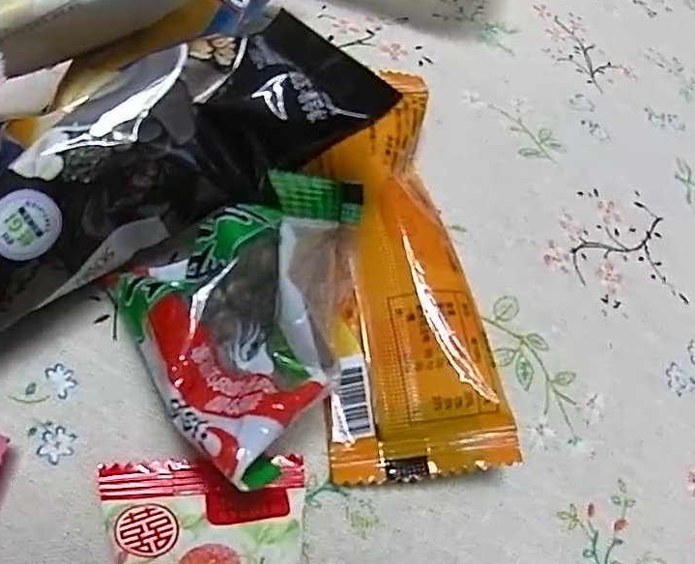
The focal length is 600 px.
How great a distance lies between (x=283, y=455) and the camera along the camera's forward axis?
0.12m

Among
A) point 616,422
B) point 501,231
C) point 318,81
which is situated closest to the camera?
point 318,81

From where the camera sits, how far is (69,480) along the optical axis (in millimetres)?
111

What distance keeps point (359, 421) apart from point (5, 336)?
8.6 cm

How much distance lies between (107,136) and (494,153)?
119mm

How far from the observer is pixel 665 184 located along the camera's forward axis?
202 mm

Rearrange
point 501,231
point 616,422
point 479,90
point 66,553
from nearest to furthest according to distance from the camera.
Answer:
point 66,553
point 616,422
point 501,231
point 479,90

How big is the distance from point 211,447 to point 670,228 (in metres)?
0.17

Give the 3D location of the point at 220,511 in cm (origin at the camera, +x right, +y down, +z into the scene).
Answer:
(-2.5, 4.6, 11.1)

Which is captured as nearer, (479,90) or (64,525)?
(64,525)

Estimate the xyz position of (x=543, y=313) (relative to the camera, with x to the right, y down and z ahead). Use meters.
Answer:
(0.054, 0.006, 0.159)

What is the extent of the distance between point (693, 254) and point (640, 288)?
0.04 m

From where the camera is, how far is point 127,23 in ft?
0.45

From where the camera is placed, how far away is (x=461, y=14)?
8.74 inches

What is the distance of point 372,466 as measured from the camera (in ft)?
0.41

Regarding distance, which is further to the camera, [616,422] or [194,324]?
[616,422]

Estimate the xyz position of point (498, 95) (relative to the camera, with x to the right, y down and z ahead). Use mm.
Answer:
(55, -68, 200)

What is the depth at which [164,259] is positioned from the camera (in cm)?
13.1

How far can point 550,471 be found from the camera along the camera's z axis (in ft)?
0.45

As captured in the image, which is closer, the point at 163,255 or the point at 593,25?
the point at 163,255

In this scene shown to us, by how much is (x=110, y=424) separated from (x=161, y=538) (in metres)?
0.03

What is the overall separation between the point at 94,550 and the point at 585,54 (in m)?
0.26

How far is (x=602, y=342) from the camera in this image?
0.16 metres
